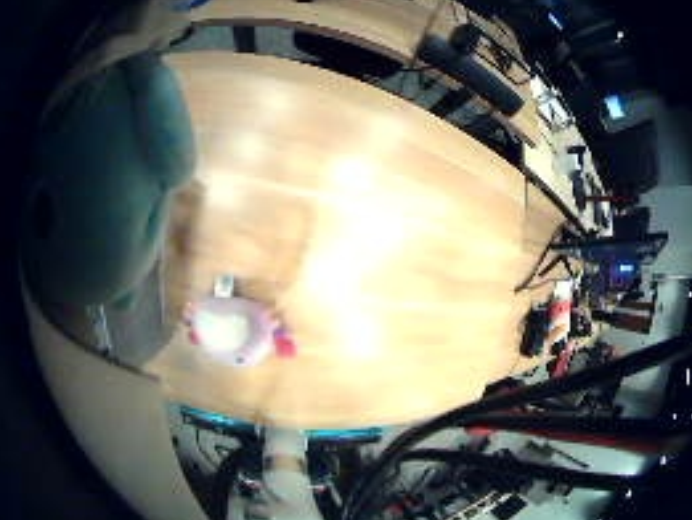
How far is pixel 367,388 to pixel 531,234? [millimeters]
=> around 704 millimeters
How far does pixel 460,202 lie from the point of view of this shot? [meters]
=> around 0.382 meters
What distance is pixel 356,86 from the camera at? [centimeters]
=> around 31.3 centimeters
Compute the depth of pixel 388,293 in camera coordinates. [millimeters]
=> around 374 millimeters
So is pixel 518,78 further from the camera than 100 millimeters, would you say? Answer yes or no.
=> yes
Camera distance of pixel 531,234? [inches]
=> around 19.5 inches
